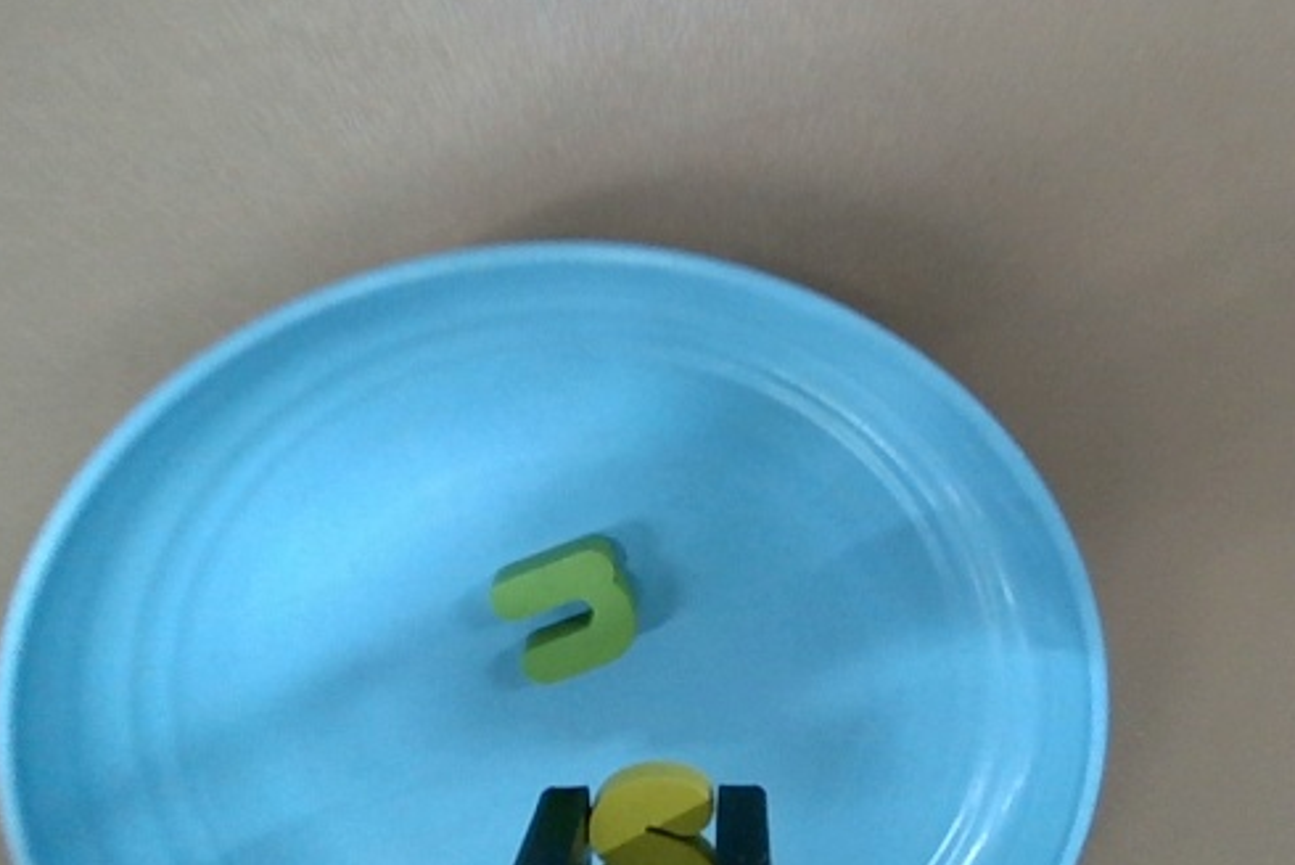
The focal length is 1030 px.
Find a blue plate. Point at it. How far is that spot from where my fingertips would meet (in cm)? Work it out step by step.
Where the fingertips would meet: pixel (649, 846), depth ≈ 16.4 cm
Blue plate: pixel (273, 723), depth ≈ 19.6 cm
Forward = object depth − fingertip depth = 19.6 − 16.4 = 3.2 cm
Right of the fingertips ≈ -7.4 cm
Down from the fingertips ≈ -1.1 cm
Distance = √(forward² + right² + down²) = √(3.2² + (-7.4)² + (-1.1)²) = 8.1 cm
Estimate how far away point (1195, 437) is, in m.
0.20
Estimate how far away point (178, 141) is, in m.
0.17
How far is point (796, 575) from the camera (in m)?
0.20
